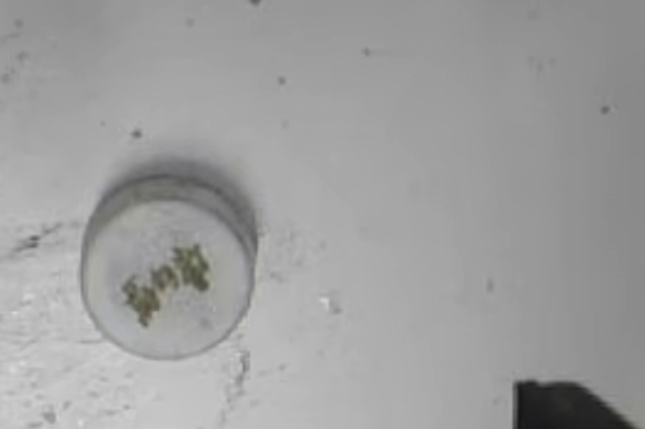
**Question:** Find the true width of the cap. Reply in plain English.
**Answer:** About 2.8 cm, judging by the image.

